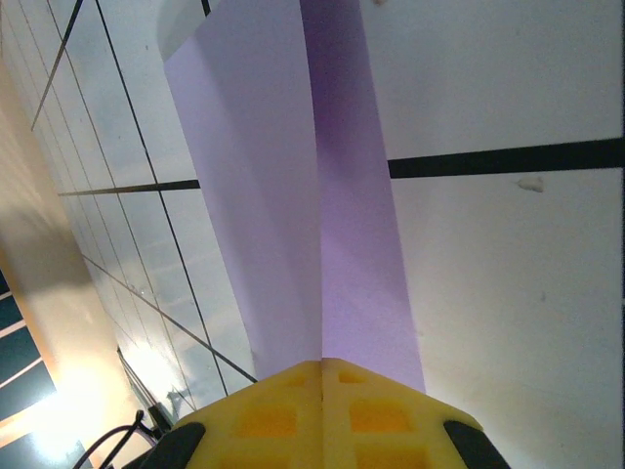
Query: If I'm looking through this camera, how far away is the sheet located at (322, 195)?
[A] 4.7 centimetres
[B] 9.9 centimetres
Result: B
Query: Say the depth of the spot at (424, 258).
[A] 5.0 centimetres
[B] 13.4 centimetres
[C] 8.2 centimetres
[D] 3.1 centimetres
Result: C
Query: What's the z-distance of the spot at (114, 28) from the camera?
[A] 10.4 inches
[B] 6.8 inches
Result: B
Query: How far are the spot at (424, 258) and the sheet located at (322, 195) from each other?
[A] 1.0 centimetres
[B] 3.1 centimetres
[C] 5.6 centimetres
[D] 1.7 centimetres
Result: B
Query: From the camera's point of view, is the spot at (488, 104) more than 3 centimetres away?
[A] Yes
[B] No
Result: A
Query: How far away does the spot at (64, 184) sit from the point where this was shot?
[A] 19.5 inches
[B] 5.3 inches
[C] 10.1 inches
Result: A
